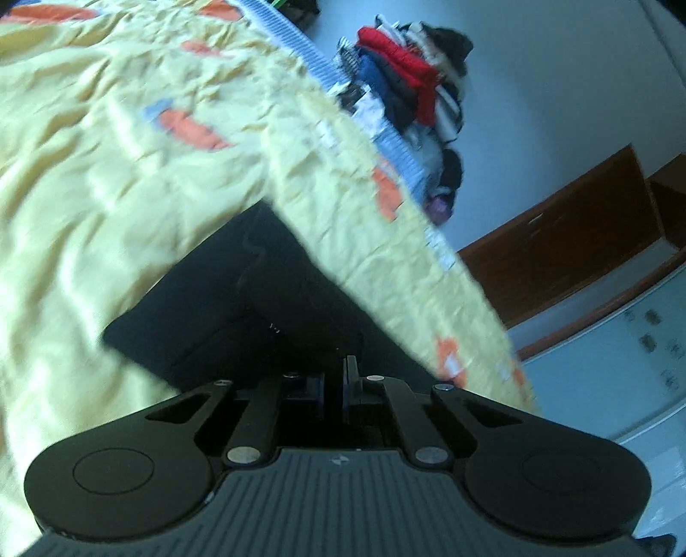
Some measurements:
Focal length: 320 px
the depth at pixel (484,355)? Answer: 55.0 cm
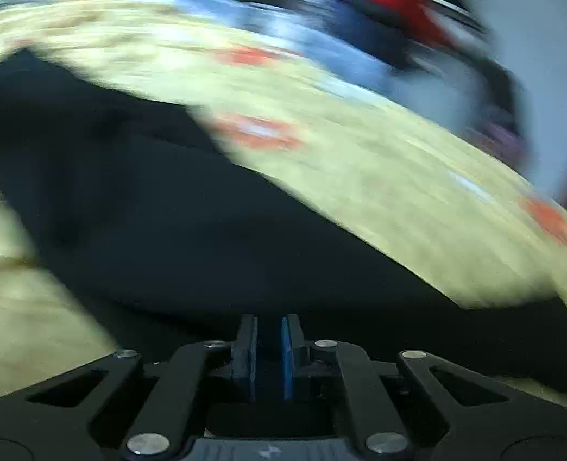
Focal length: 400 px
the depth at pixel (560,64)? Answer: 173.4 cm
